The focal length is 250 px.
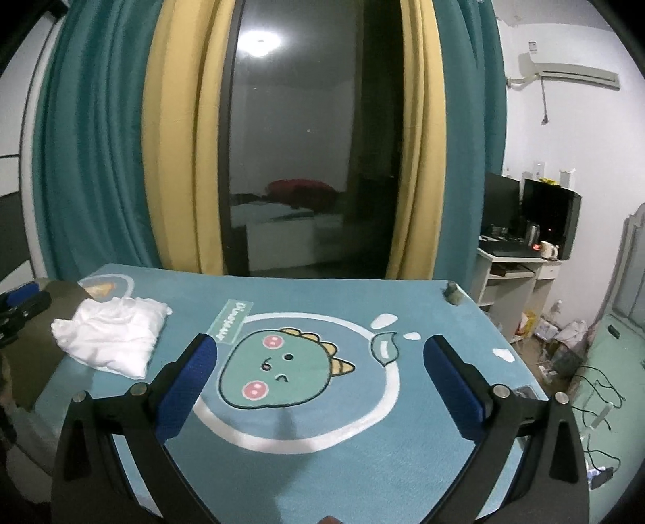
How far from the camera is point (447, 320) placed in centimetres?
50.1

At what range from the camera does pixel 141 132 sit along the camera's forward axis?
0.583 metres

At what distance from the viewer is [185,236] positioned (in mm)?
702

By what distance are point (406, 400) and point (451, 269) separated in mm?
829

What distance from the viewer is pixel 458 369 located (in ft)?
0.245

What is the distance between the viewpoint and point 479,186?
893 mm

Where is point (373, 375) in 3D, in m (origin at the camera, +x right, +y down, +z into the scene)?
(0.089, 0.173, 0.368)

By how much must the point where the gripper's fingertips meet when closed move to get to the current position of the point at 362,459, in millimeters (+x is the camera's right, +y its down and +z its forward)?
(52, 196, 102)

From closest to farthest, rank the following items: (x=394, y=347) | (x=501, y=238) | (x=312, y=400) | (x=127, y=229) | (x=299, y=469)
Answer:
(x=299, y=469) < (x=312, y=400) < (x=394, y=347) < (x=127, y=229) < (x=501, y=238)

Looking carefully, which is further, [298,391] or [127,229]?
[127,229]

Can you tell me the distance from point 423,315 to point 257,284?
16.47 inches

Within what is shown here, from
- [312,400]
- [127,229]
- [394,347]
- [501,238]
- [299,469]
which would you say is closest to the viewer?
[299,469]

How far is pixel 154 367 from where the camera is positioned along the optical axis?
33.3cm

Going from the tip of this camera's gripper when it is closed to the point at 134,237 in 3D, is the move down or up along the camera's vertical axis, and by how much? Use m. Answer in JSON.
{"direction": "up", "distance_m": 0.139}

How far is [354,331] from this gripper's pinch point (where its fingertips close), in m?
0.365

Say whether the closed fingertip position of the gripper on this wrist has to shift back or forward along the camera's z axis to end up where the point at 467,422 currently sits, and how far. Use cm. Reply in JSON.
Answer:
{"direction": "back", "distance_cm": 6.9}

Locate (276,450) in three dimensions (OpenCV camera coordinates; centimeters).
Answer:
(-5.2, 22.5, 24.2)

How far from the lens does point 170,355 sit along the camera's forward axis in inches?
14.52

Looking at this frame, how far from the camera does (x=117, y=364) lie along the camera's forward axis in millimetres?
275

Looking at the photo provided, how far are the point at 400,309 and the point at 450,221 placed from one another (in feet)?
1.983

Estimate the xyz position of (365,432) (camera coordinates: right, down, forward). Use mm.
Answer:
(61, 215, 270)

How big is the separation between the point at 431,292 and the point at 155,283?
76.8 centimetres

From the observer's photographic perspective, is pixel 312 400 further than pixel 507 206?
No

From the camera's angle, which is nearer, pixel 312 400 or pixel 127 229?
pixel 312 400

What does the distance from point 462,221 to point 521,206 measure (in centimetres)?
75.9

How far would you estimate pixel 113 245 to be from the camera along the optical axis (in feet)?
2.188

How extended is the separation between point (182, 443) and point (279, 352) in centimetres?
23.0
